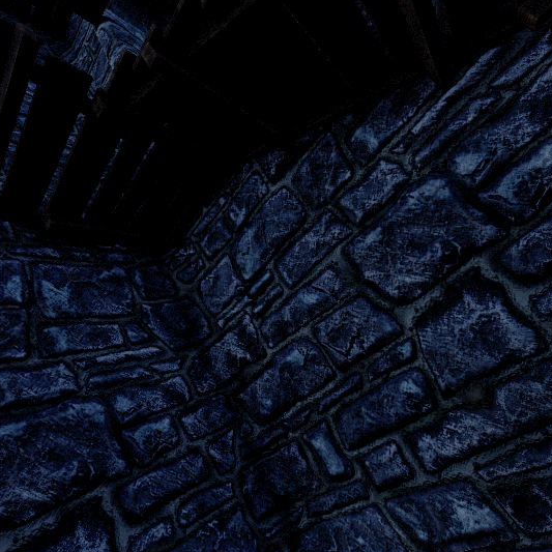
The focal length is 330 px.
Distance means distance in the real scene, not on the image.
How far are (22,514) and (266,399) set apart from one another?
2355mm

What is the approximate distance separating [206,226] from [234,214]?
0.52 m

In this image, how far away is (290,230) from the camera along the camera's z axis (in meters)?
3.73

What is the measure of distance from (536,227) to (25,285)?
4.63m

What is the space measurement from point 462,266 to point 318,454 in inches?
91.2

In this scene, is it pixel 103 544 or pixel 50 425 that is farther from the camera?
pixel 50 425

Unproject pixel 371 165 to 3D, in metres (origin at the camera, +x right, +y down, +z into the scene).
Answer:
(0.89, -1.03, 3.24)

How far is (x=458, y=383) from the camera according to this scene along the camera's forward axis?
2.72 meters

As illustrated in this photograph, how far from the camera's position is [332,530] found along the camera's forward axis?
10.7ft

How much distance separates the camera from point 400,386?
297 cm

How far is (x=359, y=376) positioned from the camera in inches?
126

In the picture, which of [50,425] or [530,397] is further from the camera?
[50,425]

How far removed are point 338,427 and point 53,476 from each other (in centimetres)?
253

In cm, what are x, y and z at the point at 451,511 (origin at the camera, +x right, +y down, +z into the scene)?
(145, 196, 269)

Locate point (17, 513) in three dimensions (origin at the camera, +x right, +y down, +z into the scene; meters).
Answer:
(-1.86, 1.70, 2.21)

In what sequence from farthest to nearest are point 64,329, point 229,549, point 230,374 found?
point 230,374
point 64,329
point 229,549

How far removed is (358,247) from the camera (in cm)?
326

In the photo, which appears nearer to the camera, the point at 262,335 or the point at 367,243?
the point at 367,243

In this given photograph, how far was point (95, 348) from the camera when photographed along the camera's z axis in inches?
135

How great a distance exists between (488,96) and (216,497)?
433 cm

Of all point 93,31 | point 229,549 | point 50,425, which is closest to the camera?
point 50,425

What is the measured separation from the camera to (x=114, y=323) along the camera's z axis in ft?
12.5

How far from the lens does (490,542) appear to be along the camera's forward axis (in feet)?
8.28
